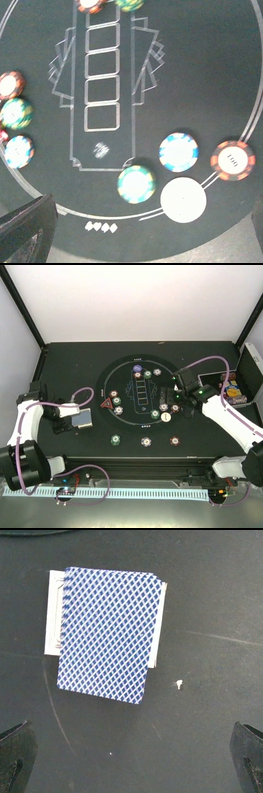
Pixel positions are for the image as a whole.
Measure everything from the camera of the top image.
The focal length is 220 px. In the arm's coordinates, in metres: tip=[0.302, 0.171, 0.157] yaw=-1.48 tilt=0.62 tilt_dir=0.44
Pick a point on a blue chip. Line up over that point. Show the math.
Blue chip: at (178, 152)
Going straight down, the gripper lands at: (185, 178)
Gap right in the picture ≈ -0.005 m
Gap up in the picture ≈ 0.028 m
Picture right, in the arm's axes = (cos(yaw), sin(yaw)) = (cos(-1.48), sin(-1.48)) = (0.091, -0.996)
Picture up, in the arm's axes = (-sin(yaw), cos(yaw)) = (0.996, 0.091)
Move = gap right × picture right + gap up × picture up = -0.005 × (0.091, -0.996) + 0.028 × (0.996, 0.091) = (0.027, 0.008) m
Goal = tip + move = (0.302, 0.171) + (0.027, 0.008) = (0.329, 0.179) m
Distance to move = √(0.027² + 0.008²) = 0.028 m
Lined up to begin with (within 0.02 m)? 0.028 ≥ 0.02, so no
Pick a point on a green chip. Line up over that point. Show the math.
Green chip: at (136, 184)
Going straight down, the gripper lands at: (185, 178)
Gap right in the picture ≈ -0.052 m
Gap up in the picture ≈ -0.006 m
Picture right, in the arm's axes = (cos(yaw), sin(yaw)) = (cos(-1.48), sin(-1.48)) = (0.091, -0.996)
Picture up, in the arm's axes = (-sin(yaw), cos(yaw)) = (0.996, 0.091)
Move = gap right × picture right + gap up × picture up = -0.052 × (0.091, -0.996) + (-0.006) × (0.996, 0.091) = (-0.011, 0.051) m
Goal = tip + move = (0.302, 0.171) + (-0.011, 0.051) = (0.291, 0.222) m
Distance to move = √((-0.011)² + 0.051²) = 0.052 m
Lined up to begin with (within 0.02 m)? 0.052 ≥ 0.02, so no
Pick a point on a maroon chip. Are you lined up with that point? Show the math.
Maroon chip: at (232, 160)
Going straight down, the gripper lands at: (185, 178)
Gap right in the picture ≈ 0.048 m
Gap up in the picture ≈ 0.019 m
Picture right, in the arm's axes = (cos(yaw), sin(yaw)) = (cos(-1.48), sin(-1.48)) = (0.091, -0.996)
Picture up, in the arm's axes = (-sin(yaw), cos(yaw)) = (0.996, 0.091)
Move = gap right × picture right + gap up × picture up = 0.048 × (0.091, -0.996) + 0.019 × (0.996, 0.091) = (0.023, -0.046) m
Goal = tip + move = (0.302, 0.171) + (0.023, -0.046) = (0.325, 0.125) m
Distance to move = √(0.023² + (-0.046)²) = 0.051 m
Lined up (within 0.02 m)? 0.051 ≥ 0.02, so no
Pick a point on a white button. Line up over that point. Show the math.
White button: at (183, 200)
Going straight down, the gripper lands at: (185, 178)
Gap right in the picture ≈ -0.002 m
Gap up in the picture ≈ -0.024 m
Picture right, in the arm's axes = (cos(yaw), sin(yaw)) = (cos(-1.48), sin(-1.48)) = (0.091, -0.996)
Picture up, in the arm's axes = (-sin(yaw), cos(yaw)) = (0.996, 0.091)
Move = gap right × picture right + gap up × picture up = -0.002 × (0.091, -0.996) + (-0.024) × (0.996, 0.091) = (-0.024, 0.000) m
Goal = tip + move = (0.302, 0.171) + (-0.024, 0.000) = (0.278, 0.171) m
Distance to move = √((-0.024)² + 0.000²) = 0.024 m
Lined up to begin with (within 0.02 m)? 0.024 ≥ 0.02, so no
